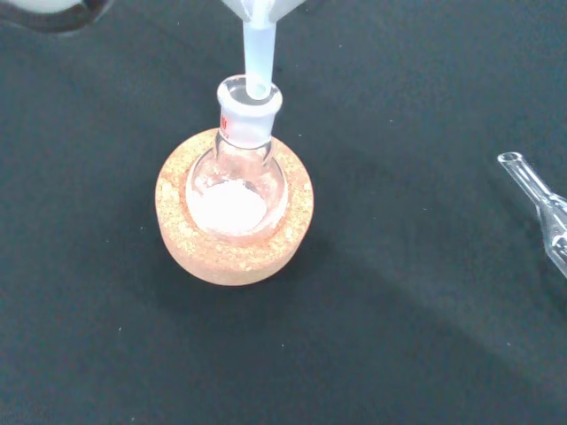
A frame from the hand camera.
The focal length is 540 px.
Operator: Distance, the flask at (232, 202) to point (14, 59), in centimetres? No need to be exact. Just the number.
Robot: 16
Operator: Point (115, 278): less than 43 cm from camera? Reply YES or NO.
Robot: YES
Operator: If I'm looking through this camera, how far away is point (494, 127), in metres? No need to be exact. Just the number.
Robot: 0.35
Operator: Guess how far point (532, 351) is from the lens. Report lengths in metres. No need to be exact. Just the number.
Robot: 0.30
